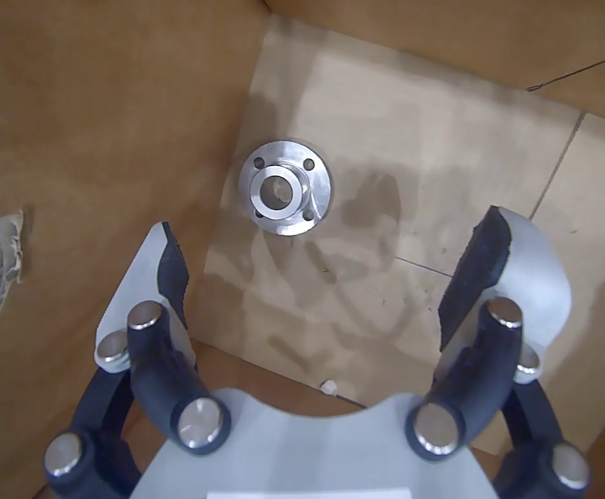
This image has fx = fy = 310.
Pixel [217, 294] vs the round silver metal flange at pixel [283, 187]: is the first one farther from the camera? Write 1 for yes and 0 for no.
1

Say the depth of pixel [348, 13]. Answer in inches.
About 5.0 in

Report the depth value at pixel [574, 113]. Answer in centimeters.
About 14.1 cm

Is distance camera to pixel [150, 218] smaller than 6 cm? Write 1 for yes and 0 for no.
0

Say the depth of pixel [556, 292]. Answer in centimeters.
About 7.9 cm

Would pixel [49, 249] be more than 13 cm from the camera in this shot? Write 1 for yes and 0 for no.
0

